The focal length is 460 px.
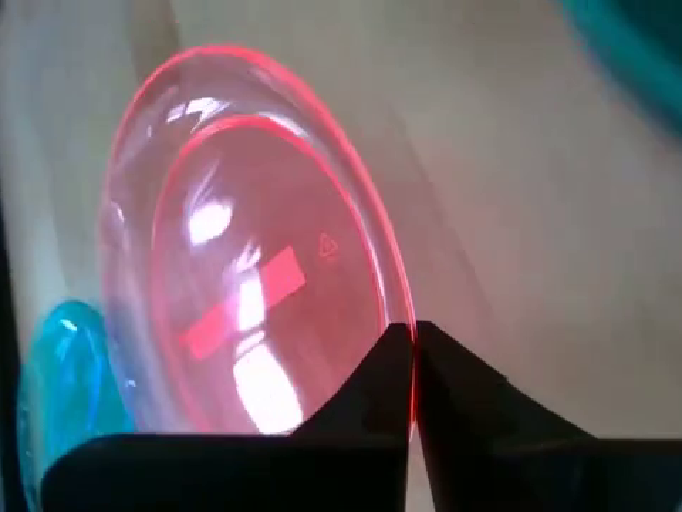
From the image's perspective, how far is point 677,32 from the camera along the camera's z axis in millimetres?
112

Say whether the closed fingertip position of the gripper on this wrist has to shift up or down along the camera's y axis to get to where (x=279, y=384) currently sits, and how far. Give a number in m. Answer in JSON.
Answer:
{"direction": "down", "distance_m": 0.031}

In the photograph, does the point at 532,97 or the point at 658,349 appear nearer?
the point at 658,349

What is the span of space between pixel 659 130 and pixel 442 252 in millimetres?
68

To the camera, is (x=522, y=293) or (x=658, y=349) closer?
(x=658, y=349)

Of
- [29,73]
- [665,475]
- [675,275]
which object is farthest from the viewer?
[29,73]

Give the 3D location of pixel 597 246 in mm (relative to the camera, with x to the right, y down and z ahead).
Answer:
(69, -2, 120)

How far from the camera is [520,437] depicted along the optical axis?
5.6 centimetres

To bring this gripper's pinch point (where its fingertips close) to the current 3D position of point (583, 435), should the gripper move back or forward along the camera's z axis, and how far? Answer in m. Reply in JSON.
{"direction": "back", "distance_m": 0.052}

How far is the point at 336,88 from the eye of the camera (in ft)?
0.606

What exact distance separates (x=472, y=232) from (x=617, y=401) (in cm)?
6.2

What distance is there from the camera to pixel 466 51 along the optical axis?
5.86 inches

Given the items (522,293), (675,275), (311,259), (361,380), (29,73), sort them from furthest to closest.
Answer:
(29,73) > (311,259) > (522,293) > (675,275) > (361,380)

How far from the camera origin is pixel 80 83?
35.1 cm

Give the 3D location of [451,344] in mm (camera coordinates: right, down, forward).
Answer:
(22, 18, 90)

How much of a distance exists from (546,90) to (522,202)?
0.110 feet

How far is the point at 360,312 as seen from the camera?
162 millimetres

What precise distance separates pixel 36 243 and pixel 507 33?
39.0cm

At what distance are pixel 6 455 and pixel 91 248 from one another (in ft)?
0.595

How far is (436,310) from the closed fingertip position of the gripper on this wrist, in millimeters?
44

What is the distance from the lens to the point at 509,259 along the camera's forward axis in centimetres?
13.5

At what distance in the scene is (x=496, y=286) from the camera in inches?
5.41

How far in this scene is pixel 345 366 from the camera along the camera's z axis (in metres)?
0.165

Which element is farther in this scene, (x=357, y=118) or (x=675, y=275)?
(x=357, y=118)

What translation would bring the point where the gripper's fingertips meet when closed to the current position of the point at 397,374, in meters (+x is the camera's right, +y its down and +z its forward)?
(-0.006, -0.001, -0.033)

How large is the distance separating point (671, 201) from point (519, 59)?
2.39 inches

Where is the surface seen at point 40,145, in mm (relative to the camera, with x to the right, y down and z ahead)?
(-250, -92, 394)
